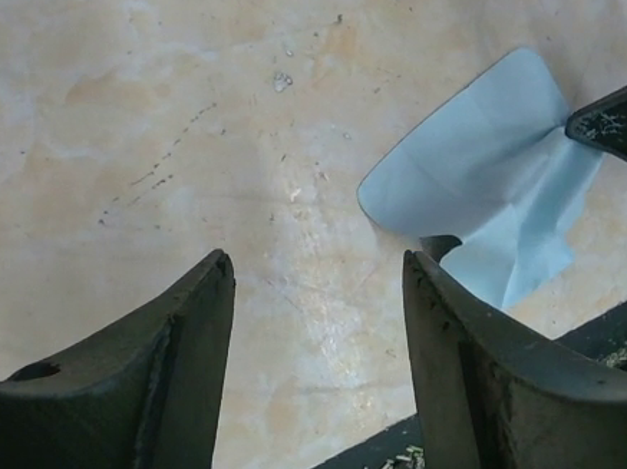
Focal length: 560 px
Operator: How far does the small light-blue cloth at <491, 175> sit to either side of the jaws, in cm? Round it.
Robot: 9 centimeters to the right.
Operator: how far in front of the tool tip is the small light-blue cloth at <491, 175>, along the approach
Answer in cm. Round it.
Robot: About 11 centimeters, forward only.
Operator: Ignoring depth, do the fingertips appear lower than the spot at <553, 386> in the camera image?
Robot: No.
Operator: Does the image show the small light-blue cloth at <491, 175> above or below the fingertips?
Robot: In the image, the small light-blue cloth at <491, 175> is above the fingertips.
